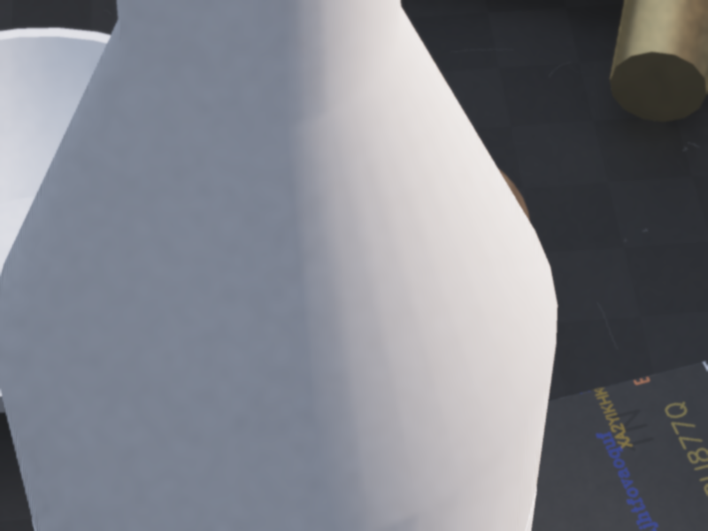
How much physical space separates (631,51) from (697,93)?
0.022m

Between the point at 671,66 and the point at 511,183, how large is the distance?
6.8 cm

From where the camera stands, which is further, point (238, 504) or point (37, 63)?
point (37, 63)

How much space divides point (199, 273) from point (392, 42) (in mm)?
34

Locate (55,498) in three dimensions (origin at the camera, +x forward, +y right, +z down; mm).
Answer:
(244, -39, 30)

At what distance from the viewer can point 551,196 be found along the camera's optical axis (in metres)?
0.514

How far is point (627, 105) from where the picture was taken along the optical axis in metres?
0.530

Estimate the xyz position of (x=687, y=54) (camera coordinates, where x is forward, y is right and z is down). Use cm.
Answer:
(51.4, 9.1, -5.8)

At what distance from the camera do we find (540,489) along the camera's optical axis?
0.421 meters

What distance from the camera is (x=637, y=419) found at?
43.3cm

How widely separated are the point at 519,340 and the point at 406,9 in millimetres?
335

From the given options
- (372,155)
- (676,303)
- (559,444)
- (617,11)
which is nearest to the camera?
(372,155)

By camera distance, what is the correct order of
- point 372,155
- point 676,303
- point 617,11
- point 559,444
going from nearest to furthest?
point 372,155 → point 559,444 → point 676,303 → point 617,11

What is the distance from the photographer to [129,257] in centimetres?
21.6

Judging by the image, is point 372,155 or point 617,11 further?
point 617,11

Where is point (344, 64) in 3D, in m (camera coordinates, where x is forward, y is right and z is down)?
(0.201, -0.001, -0.022)

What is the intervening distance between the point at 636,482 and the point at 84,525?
206mm

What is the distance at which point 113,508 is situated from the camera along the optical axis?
0.232m

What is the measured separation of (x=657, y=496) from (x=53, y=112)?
196 mm

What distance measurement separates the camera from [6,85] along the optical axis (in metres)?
0.503

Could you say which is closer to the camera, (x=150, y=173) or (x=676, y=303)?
(x=150, y=173)

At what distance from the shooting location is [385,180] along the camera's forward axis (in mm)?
213

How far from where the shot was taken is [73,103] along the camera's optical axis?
0.506 meters
